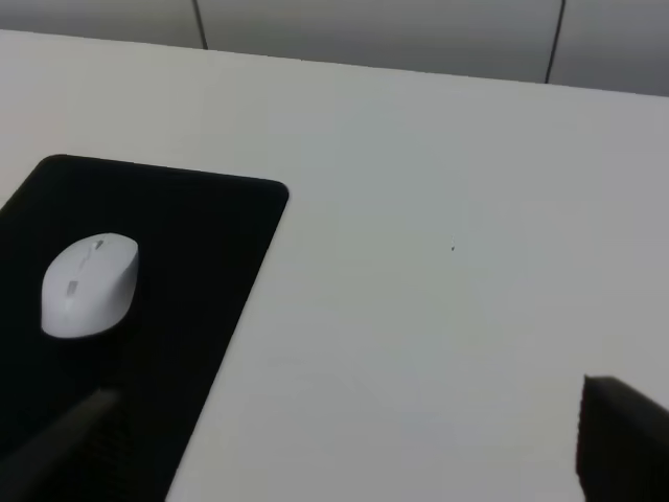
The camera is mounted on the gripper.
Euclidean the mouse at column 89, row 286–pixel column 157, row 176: 156 mm
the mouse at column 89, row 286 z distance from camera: 443 mm
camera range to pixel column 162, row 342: 442 mm
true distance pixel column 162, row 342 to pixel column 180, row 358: 20 mm
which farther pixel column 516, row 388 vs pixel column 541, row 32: pixel column 541, row 32
